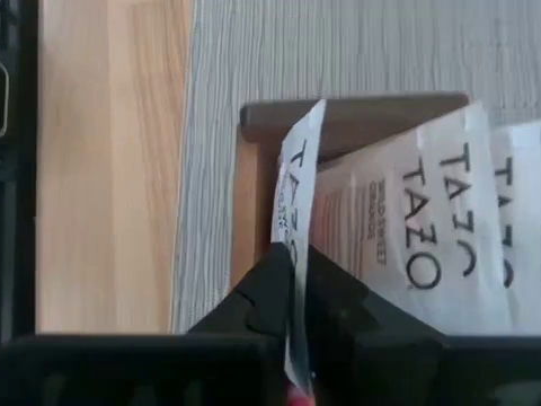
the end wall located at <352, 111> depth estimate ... 11cm.
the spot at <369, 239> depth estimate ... 11cm.
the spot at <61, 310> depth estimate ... 18cm.
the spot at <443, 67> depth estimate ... 17cm.
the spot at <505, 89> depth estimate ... 17cm.
